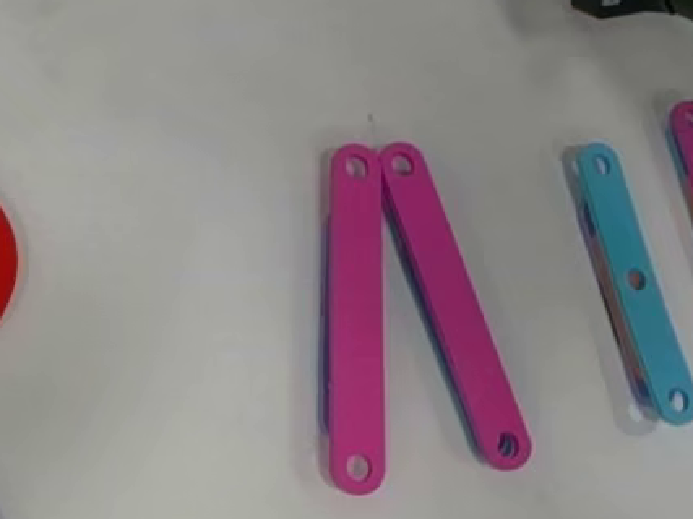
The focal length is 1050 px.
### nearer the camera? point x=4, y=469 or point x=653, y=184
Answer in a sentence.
It's point x=4, y=469.

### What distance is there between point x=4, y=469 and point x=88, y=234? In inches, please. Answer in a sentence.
It's about 3.3 inches.

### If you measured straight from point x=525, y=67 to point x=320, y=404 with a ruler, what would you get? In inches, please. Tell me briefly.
7.1 inches or so.

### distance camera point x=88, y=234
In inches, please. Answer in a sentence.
I'd estimate 14.2 inches.

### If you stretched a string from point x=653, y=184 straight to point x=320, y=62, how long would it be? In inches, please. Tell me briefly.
About 6.2 inches, straight-line.

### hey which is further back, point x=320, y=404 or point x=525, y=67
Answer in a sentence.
It's point x=525, y=67.

